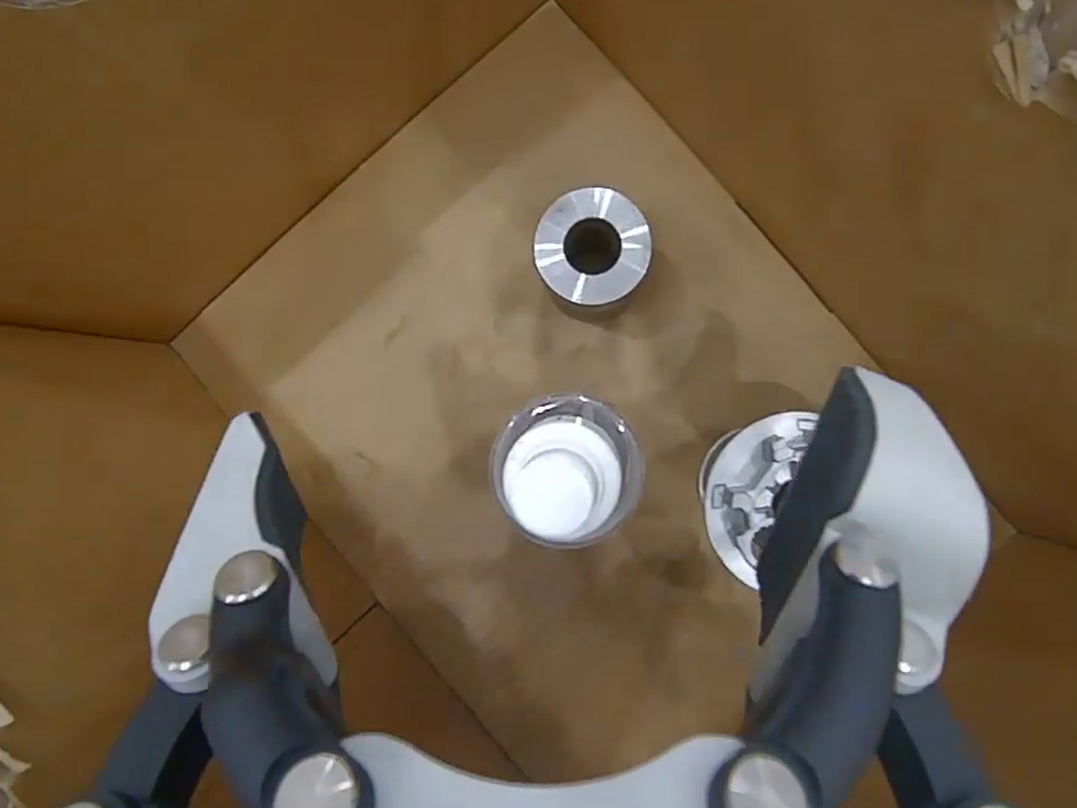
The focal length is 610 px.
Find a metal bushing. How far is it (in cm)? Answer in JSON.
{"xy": [591, 244], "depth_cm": 21.4}
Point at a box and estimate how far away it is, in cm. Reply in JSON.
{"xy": [118, 180], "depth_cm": 17.1}
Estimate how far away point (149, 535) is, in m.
0.180
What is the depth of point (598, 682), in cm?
24.4
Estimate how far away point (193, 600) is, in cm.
8.6
